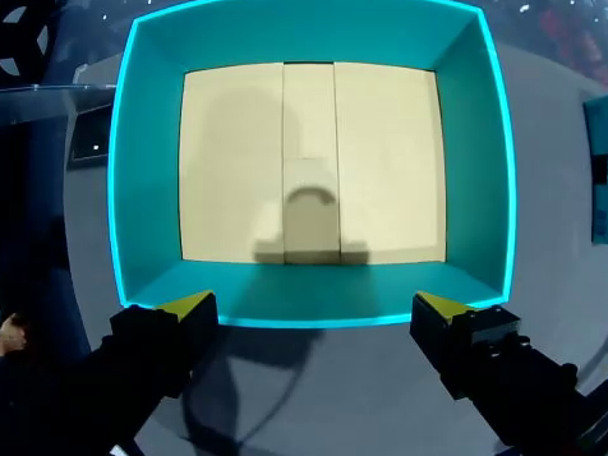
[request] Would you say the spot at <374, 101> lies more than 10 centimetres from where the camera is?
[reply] yes
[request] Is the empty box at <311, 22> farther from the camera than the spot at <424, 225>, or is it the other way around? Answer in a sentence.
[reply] Looking at the empty box at <311, 22> and the spot at <424, 225>, the one further back is the spot at <424, 225>.
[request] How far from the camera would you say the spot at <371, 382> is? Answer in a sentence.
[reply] Measured from the camera, the spot at <371, 382> is 36.2 centimetres away.
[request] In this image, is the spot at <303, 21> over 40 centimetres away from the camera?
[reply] no
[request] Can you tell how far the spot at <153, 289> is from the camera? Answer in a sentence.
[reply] The spot at <153, 289> lies at roughly 24.8 centimetres from the camera.
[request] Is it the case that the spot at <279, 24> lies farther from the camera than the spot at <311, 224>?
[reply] no
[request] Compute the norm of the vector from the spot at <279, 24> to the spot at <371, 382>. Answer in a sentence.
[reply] The spot at <279, 24> and the spot at <371, 382> sit about 49.2 centimetres from each other.
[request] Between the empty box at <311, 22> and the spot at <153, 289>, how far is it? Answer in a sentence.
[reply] The straight-line distance between the spot at <153, 289> and the empty box at <311, 22> is 32.2 centimetres.
